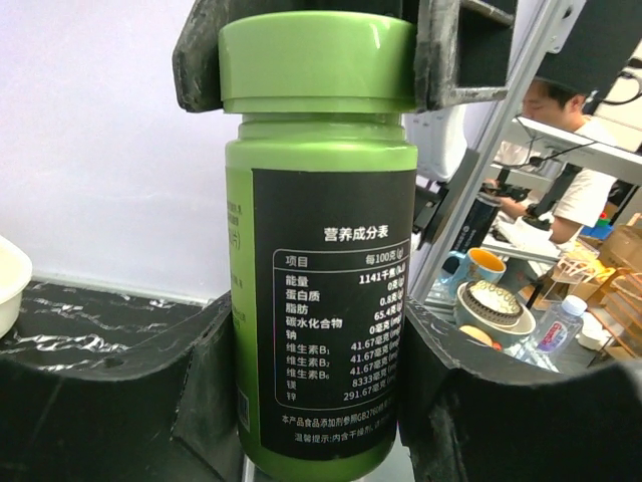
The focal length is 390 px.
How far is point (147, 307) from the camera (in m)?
0.632
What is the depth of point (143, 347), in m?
0.086
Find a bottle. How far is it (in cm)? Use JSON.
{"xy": [322, 161], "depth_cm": 8.2}
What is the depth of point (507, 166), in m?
0.777
